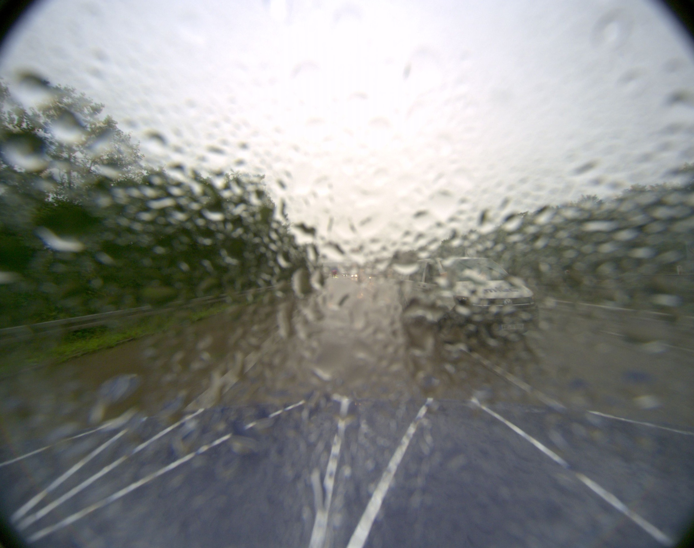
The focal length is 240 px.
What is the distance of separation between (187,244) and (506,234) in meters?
63.8

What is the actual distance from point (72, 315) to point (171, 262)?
17.3ft

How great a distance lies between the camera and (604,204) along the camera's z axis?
37447 mm

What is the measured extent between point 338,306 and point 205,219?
33.5ft

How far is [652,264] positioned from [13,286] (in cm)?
5050

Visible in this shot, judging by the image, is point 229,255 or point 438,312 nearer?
point 438,312

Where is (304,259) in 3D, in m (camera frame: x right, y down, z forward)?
(-10.52, -4.01, 58.71)

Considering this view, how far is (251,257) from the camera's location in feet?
77.2

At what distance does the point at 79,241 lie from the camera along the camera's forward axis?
28.2ft

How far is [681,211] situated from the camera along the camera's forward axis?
27831 millimetres

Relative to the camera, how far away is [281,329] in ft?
24.5

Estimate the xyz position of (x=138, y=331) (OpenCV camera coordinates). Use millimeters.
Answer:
(-6308, 1636, 7326)

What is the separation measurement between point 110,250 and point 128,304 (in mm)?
2465

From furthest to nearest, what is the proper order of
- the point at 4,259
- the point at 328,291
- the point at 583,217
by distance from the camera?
1. the point at 583,217
2. the point at 328,291
3. the point at 4,259

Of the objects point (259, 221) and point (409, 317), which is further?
point (259, 221)

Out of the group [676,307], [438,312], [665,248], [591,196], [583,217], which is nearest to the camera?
[438,312]

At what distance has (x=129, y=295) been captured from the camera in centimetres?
1054

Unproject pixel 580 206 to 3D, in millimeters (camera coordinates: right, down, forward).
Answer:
(40650, -12317, 42697)

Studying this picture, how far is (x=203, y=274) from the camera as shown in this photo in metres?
16.3

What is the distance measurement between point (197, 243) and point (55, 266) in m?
10.7

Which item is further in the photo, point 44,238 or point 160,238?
point 160,238

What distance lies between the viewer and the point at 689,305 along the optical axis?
830cm

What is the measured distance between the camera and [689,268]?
24.7 metres
